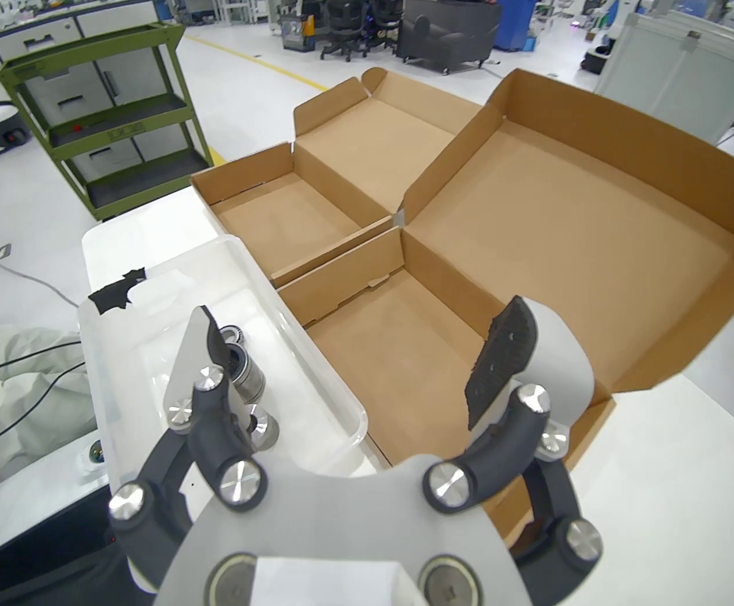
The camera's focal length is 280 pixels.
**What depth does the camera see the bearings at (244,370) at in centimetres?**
28.5

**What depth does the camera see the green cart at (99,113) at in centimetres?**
118.3

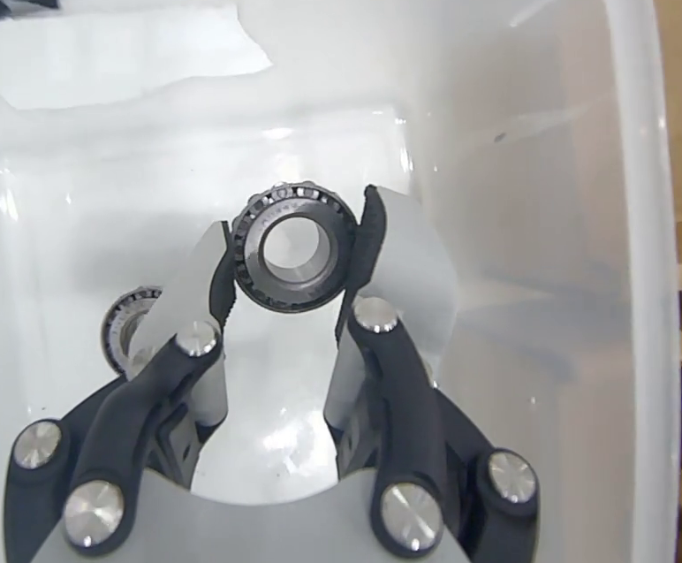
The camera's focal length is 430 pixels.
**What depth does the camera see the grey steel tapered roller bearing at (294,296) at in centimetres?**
11.8

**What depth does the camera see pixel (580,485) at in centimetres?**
12.2

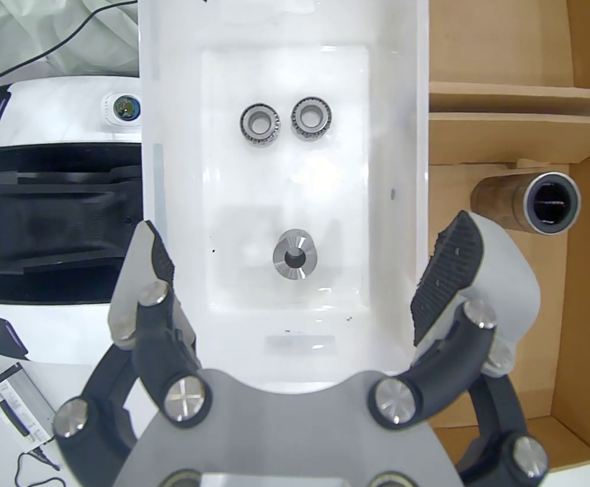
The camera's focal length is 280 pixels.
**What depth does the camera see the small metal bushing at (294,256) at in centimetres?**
23.8

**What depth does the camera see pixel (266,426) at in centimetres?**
6.0

